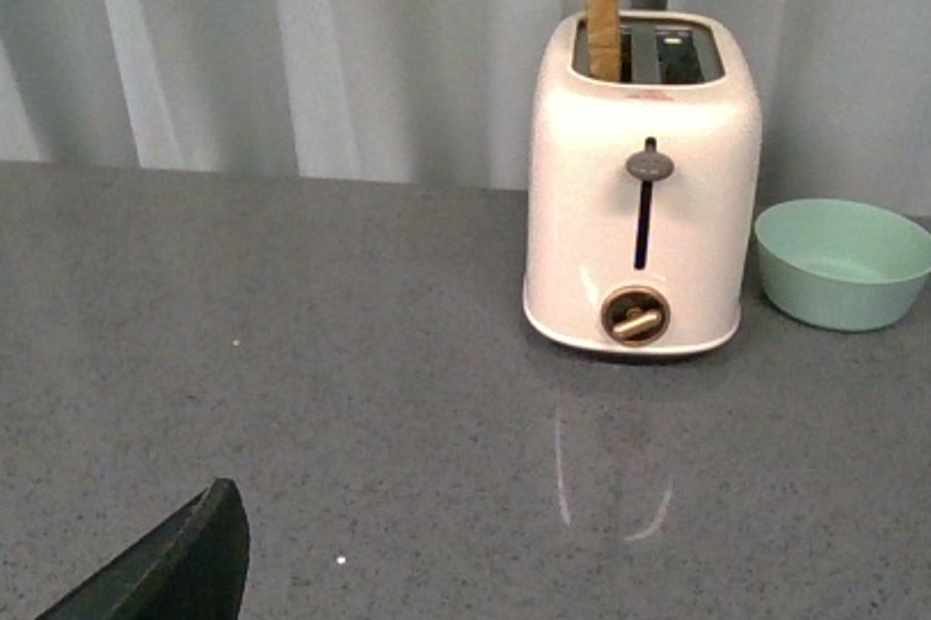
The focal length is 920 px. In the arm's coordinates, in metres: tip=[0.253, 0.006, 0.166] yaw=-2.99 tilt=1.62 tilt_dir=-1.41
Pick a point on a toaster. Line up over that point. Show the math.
Toaster: at (646, 163)
Going straight down, the gripper lands: below the image
Offset right in the image: about 0.057 m
Offset up in the image: about 0.374 m
Image right, in the arm's axes = (cos(yaw), sin(yaw)) = (cos(-2.99), sin(-2.99)) = (-0.989, -0.151)
Image up, in the arm's axes = (-sin(yaw), cos(yaw)) = (0.151, -0.989)
Move = offset right * image right + offset up * image up = 0.057 * (-0.989, -0.151) + 0.374 * (0.151, -0.989) = (0.000, -0.378) m
New position = tip + move = (0.253, 0.006) + (0.000, -0.378) = (0.253, -0.372) m
Length of the move = sqrt(0.000^2 + (-0.378)^2) = 0.378 m
Lined up already (within 0.02 m)? 0.378 >= 0.02, so no
